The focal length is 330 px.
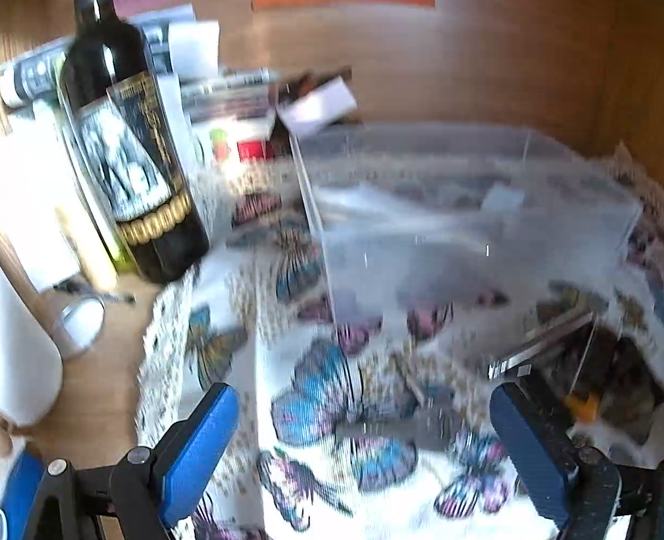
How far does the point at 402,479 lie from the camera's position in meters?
0.129

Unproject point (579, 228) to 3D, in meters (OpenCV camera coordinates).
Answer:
(0.166, -0.032, 0.178)

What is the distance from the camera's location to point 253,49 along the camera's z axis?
0.991 ft

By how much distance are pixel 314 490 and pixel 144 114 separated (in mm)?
238

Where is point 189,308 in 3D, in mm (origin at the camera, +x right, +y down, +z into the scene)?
(-102, 26, 220)

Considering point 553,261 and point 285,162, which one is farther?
point 285,162

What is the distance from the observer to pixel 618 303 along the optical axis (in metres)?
0.192

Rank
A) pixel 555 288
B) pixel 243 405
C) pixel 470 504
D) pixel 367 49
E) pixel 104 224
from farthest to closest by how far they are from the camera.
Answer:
pixel 367 49 > pixel 104 224 > pixel 555 288 > pixel 243 405 > pixel 470 504

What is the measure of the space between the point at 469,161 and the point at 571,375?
0.262 metres

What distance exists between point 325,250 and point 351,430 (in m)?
0.089

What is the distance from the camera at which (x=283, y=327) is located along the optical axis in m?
0.202

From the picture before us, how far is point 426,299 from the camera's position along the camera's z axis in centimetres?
20.0

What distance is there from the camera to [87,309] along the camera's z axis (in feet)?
0.791

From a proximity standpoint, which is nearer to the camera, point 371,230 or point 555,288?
point 371,230

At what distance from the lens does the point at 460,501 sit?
4.56 inches

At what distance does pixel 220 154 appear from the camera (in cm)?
26.9

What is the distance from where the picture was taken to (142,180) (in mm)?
194

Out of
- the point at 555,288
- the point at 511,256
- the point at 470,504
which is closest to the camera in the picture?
the point at 470,504

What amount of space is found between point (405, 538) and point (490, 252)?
6.31 inches

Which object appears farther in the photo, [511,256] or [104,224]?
[104,224]

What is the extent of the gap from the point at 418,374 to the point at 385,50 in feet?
1.149

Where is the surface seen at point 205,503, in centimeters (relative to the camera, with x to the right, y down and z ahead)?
(-6.4, 10.8, 12.1)

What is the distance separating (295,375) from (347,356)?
0.031 meters
